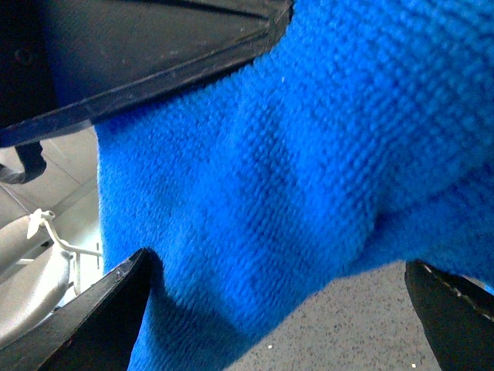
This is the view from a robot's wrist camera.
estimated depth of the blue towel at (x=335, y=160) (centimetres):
5.5
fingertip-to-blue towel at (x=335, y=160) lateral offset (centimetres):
right: 0.8
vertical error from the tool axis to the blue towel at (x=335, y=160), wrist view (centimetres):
up: 4.7
